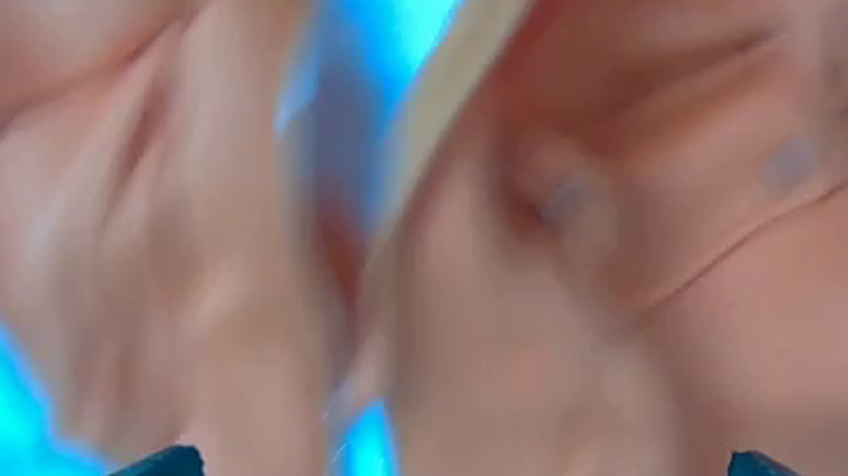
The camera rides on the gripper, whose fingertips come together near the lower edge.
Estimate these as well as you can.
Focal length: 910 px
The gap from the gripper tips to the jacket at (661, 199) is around 176 millimeters.
